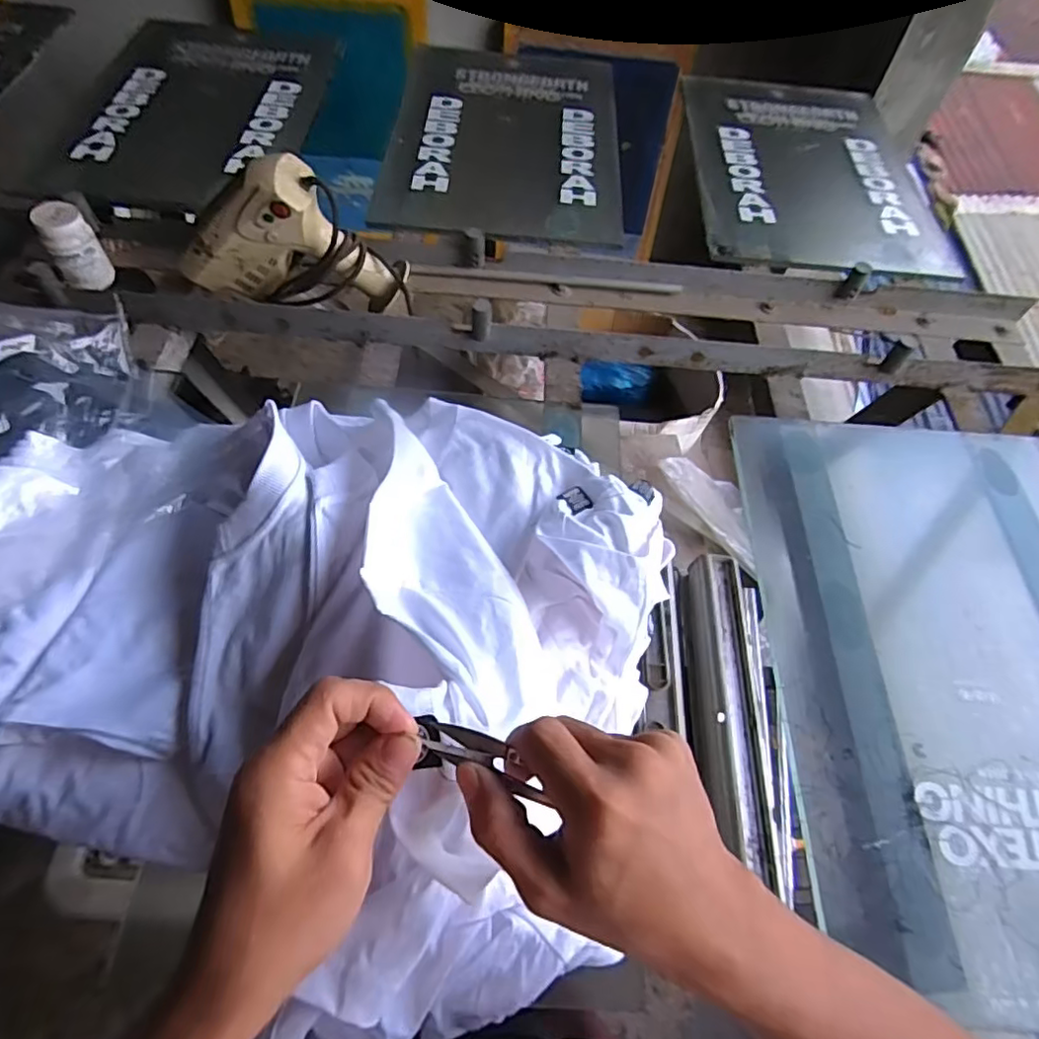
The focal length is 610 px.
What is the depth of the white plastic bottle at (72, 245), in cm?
81.9
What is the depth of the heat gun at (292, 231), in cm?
77.5
